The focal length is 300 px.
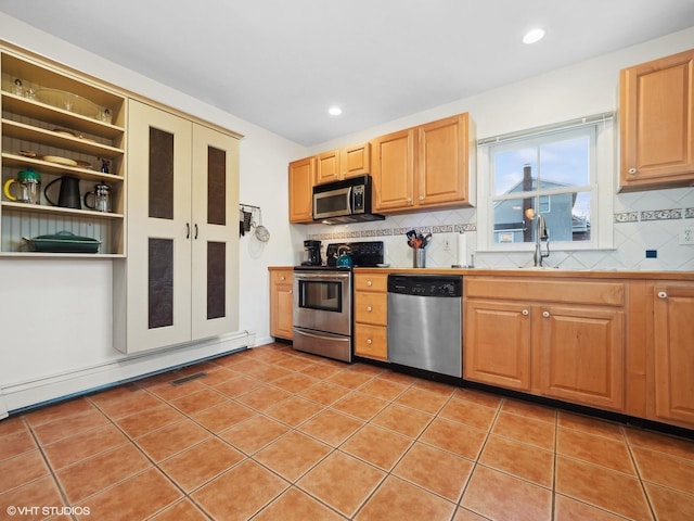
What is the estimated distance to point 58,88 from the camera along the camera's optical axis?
2037 millimetres

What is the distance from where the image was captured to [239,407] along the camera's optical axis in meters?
1.97

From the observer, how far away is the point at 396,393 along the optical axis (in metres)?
2.19

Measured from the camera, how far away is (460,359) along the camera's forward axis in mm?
2234

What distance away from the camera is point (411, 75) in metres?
2.51

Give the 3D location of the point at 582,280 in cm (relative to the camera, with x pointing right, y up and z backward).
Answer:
(144, -12, -182)

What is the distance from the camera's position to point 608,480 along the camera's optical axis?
1.30 m

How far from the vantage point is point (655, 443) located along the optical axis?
1573 millimetres

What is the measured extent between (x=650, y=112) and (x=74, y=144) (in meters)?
3.78

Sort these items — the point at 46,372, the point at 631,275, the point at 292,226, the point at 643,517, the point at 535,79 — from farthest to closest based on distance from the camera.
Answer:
the point at 292,226
the point at 535,79
the point at 46,372
the point at 631,275
the point at 643,517

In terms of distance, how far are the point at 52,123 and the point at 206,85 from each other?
1156mm

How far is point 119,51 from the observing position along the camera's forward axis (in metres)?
2.21

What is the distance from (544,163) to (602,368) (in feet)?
5.54

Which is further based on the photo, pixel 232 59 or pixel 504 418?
pixel 232 59

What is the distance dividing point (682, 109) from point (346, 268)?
249 centimetres

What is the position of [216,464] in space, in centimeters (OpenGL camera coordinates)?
(-61, -96, -141)

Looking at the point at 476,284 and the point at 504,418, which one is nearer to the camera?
the point at 504,418

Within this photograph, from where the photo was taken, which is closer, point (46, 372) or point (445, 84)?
point (46, 372)

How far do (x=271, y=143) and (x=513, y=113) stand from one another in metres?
2.57

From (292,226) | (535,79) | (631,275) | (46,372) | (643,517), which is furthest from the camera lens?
(292,226)

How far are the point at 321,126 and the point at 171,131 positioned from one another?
1.63 metres

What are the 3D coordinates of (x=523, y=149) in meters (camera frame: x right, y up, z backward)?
(1.57, 0.99, -2.67)

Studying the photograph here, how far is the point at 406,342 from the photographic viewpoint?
8.21 ft
